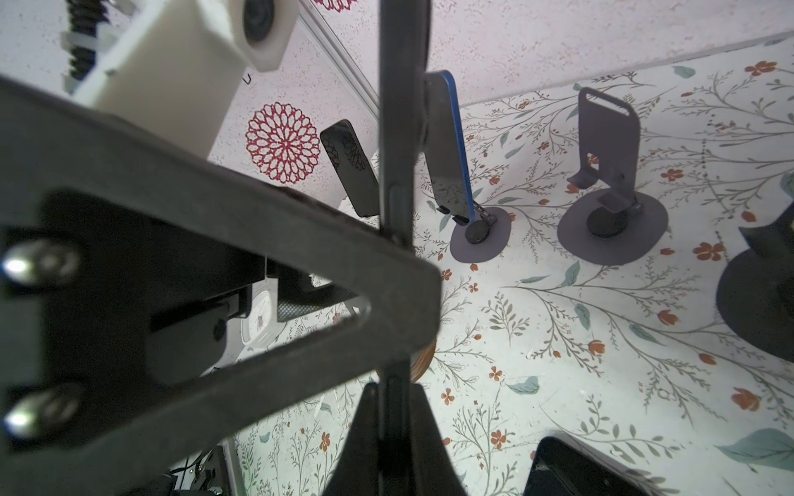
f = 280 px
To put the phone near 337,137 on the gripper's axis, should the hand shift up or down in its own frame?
up
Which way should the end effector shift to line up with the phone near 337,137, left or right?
left
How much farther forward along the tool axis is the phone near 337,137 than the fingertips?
38.1cm
